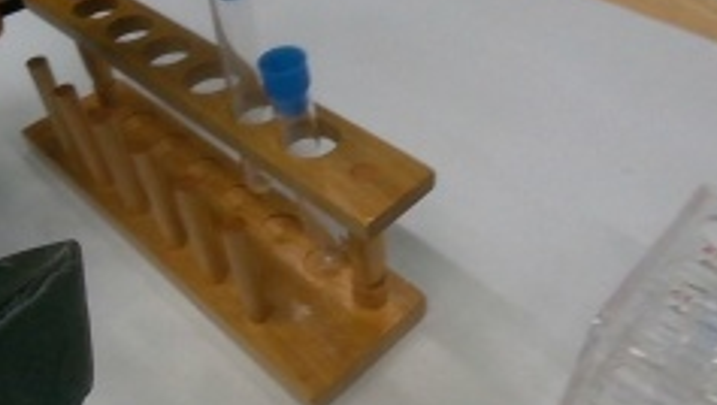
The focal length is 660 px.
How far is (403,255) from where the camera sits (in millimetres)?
313

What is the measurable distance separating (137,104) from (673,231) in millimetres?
291

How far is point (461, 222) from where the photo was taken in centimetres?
32.7

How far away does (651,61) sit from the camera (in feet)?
1.374

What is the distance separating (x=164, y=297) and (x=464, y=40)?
10.33 inches

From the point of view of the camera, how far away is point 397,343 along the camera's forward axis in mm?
278

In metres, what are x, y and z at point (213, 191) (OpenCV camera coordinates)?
(-0.072, -0.005, 0.326)

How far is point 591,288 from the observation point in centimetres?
29.6

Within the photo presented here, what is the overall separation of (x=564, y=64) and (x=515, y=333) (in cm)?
20.9

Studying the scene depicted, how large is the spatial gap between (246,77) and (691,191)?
235mm

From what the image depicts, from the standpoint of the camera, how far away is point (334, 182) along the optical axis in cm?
22.5

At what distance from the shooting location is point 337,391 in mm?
256

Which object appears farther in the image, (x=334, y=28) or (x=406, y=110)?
(x=334, y=28)

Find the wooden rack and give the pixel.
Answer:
[216, 216]

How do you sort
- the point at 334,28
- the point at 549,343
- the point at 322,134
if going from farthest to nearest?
1. the point at 334,28
2. the point at 549,343
3. the point at 322,134

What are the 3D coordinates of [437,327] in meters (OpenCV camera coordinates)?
(0.034, 0.054, 0.283)

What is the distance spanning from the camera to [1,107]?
1.340 ft
